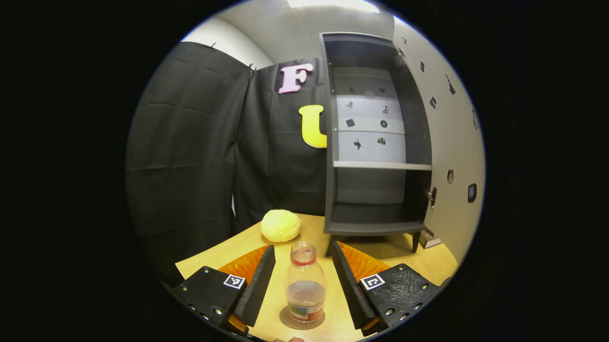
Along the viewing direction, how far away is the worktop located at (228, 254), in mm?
432 millimeters
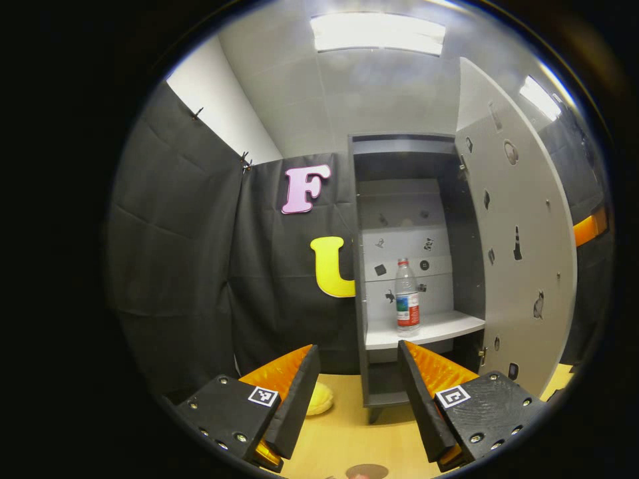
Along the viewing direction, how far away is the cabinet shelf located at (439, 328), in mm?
478 millimeters
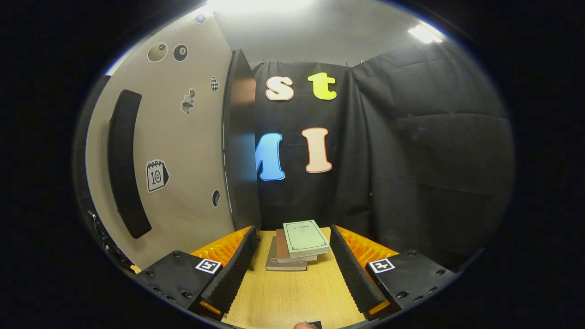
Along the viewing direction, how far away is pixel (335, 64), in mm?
847 millimeters
